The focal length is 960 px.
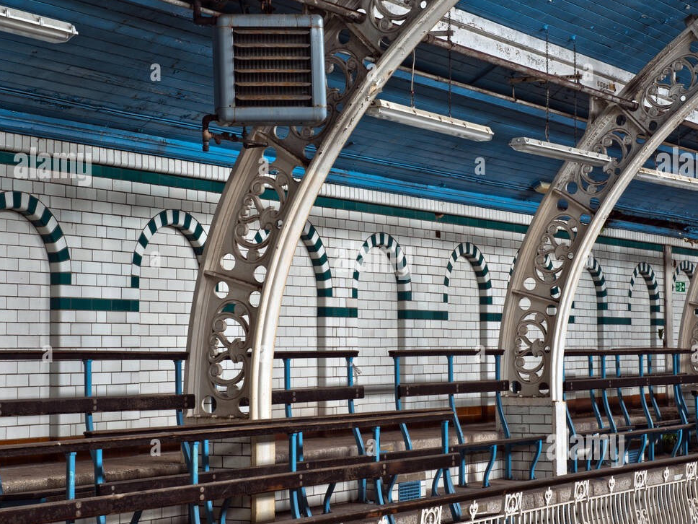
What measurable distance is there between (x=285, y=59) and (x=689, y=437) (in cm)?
1021

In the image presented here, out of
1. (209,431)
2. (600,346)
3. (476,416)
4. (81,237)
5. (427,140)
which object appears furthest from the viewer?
(600,346)

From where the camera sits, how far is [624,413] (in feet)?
43.3

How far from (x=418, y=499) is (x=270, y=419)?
4.56ft

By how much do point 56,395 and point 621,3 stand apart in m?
7.59

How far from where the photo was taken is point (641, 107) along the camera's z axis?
11.6 m

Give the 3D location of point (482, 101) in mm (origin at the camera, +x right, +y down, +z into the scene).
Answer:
(1600, -1916, 11527)

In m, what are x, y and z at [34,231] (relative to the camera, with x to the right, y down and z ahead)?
(-3.21, -0.31, 9.94)

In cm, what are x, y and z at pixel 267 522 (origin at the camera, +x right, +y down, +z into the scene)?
(-63, 203, 744)

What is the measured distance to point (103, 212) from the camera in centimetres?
1045

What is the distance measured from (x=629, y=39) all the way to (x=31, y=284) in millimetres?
7694

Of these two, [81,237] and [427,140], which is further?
[427,140]

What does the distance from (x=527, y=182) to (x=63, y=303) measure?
8282 millimetres

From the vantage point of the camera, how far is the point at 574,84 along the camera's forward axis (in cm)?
1059

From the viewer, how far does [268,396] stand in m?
8.40

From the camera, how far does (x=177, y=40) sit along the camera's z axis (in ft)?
29.2

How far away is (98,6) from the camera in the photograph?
8.09 metres

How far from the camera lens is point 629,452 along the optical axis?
14.2m

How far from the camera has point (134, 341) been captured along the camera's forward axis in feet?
35.0

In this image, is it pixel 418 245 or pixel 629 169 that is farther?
pixel 418 245

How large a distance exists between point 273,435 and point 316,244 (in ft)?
15.3

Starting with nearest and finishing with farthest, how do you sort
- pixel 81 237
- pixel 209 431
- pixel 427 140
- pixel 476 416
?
1. pixel 209 431
2. pixel 81 237
3. pixel 427 140
4. pixel 476 416

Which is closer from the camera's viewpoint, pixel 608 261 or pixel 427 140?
pixel 427 140
